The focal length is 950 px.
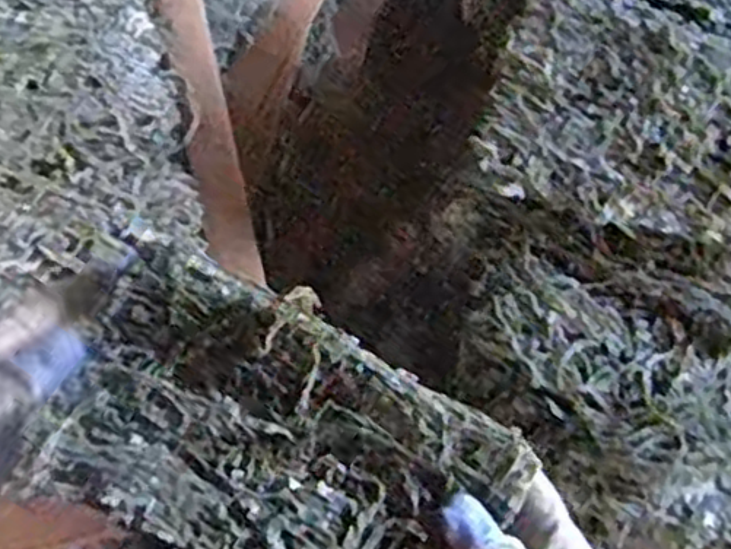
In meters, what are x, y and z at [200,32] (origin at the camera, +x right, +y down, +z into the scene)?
(-0.112, -0.165, 0.649)

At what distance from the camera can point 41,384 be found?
15.69 inches

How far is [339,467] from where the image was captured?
17.37 inches

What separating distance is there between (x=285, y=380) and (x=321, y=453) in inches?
1.48

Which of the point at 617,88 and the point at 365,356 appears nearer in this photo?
the point at 365,356

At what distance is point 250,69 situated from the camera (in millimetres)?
688

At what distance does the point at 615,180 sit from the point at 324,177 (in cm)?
25.6

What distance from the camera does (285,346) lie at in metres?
0.446

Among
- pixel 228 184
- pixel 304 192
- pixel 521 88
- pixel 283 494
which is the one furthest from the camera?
pixel 304 192

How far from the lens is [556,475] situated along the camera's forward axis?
1.905 feet

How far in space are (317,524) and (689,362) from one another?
0.262 m

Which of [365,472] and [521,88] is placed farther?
[521,88]

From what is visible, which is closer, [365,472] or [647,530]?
[365,472]

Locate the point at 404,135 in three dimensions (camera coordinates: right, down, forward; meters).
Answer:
(0.030, -0.105, 0.706)

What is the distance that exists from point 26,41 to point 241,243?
0.196m

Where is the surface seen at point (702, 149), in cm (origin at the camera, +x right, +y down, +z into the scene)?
(19.6, -7.2, 53.9)

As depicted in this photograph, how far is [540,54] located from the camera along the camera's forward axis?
0.532m

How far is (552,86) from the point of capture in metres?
0.533

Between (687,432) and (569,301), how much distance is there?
0.337 feet

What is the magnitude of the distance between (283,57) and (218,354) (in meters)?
0.319

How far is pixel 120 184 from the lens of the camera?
0.578m

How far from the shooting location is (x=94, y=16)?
631 mm

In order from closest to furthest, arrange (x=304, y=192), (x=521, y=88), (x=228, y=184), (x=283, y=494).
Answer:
(x=283, y=494)
(x=521, y=88)
(x=228, y=184)
(x=304, y=192)
